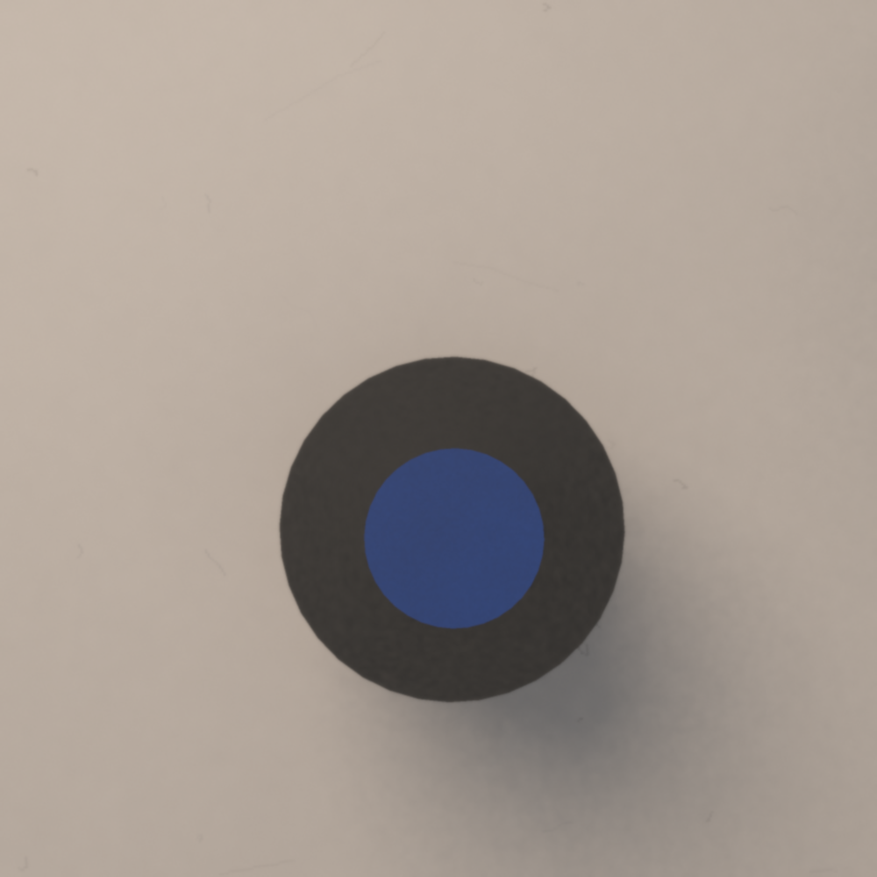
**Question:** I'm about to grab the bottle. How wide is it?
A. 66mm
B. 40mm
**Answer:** A

